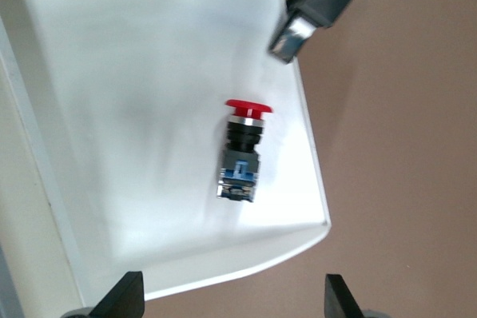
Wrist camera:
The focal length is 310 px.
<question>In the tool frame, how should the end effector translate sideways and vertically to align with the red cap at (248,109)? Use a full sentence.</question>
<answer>Aligning the claw with the red cap at (248,109) in the tool frame takes 0.004 m to the right and 0.097 m up.</answer>
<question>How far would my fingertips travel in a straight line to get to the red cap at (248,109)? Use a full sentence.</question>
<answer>Right now, the red cap at (248,109) is 0.138 m from the gripper tips.</answer>
